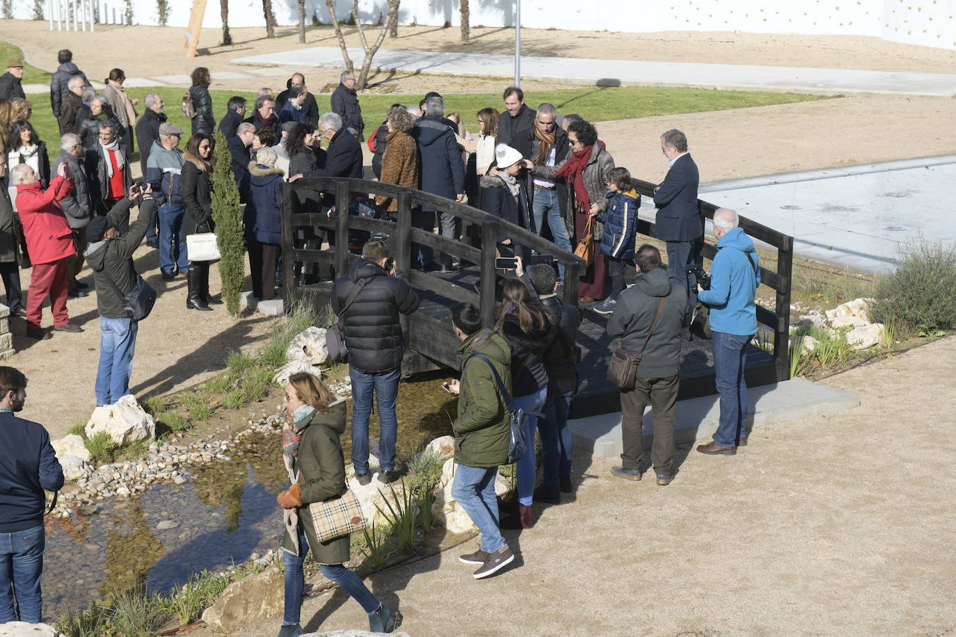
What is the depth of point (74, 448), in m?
8.281
